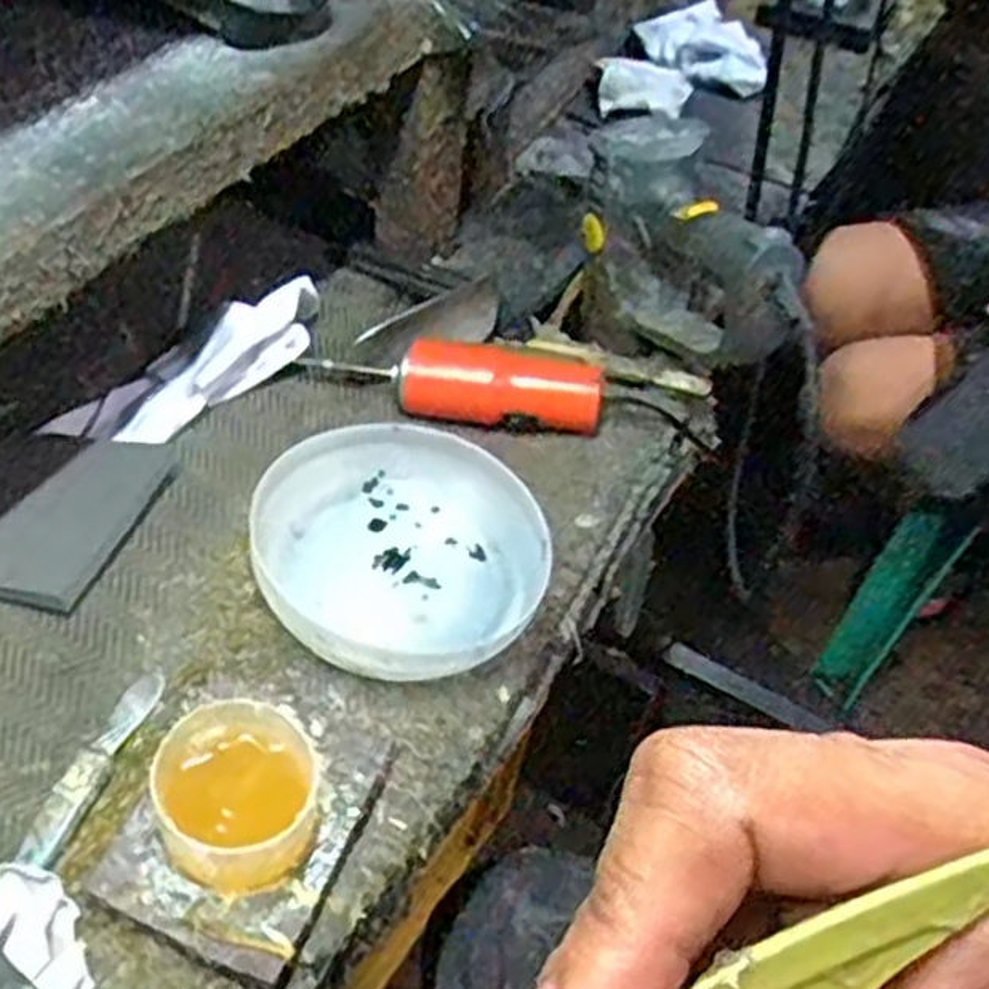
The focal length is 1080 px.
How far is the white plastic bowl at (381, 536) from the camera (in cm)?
56.3
